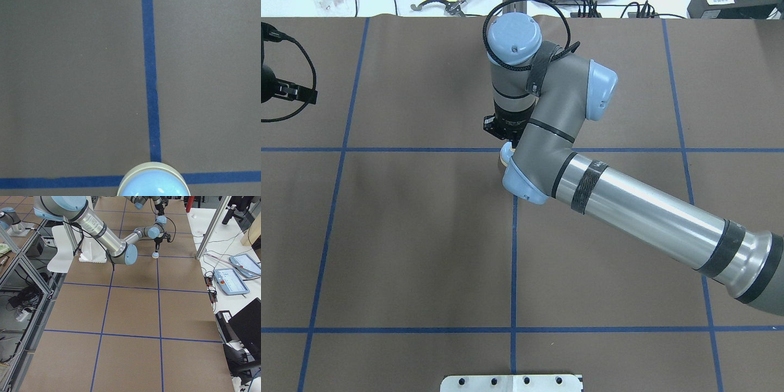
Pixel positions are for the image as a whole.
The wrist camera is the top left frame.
The surface at <150, 173> is how far from the camera in m? Number only.
=> 0.177
The surface at <190, 100> — depth in m? Number only.
=> 0.202
From this vantage point, how far off is the surface at <255, 69> in m? Number only.
=> 0.199
The surface at <255, 69> and the surface at <140, 1>: distance in m? Number only.
=> 0.121
From where this photo was taken, how far away is the surface at <239, 16> in m? Number only.
=> 0.201
Report the depth value at the surface at <118, 132>. Measure in m. Number only.
=> 0.205
